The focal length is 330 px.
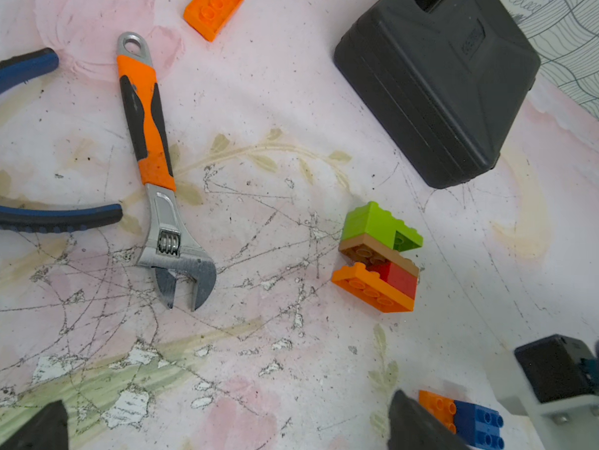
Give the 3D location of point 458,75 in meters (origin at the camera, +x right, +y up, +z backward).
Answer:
(0.150, 0.137, -0.370)

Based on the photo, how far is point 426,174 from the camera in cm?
39.9

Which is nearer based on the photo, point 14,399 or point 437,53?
point 14,399

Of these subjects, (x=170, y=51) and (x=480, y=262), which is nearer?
(x=170, y=51)

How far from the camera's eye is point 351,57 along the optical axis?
0.357m

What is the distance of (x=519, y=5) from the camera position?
58.9 cm

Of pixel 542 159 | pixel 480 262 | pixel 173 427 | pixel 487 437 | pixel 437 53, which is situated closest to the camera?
pixel 173 427

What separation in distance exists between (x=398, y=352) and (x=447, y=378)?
6.5cm

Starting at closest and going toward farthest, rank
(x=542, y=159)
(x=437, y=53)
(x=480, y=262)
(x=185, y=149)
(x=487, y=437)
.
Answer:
1. (x=185, y=149)
2. (x=487, y=437)
3. (x=437, y=53)
4. (x=480, y=262)
5. (x=542, y=159)

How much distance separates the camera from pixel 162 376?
20.5 centimetres

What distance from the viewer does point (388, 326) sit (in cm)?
32.7

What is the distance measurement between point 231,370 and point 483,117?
330 millimetres

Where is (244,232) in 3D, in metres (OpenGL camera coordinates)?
(-0.046, -0.005, -0.265)

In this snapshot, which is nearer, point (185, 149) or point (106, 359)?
point (106, 359)

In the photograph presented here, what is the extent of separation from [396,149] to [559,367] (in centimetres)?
24.0

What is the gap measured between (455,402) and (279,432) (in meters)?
0.177

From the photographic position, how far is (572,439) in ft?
0.674

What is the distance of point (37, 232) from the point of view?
173 mm

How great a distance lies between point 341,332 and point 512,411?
114mm

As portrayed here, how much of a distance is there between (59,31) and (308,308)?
27.7 cm

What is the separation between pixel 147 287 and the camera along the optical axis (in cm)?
21.2

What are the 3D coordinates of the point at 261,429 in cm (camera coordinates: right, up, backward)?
(-2.8, -13.7, -23.5)

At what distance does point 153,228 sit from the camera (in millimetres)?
214
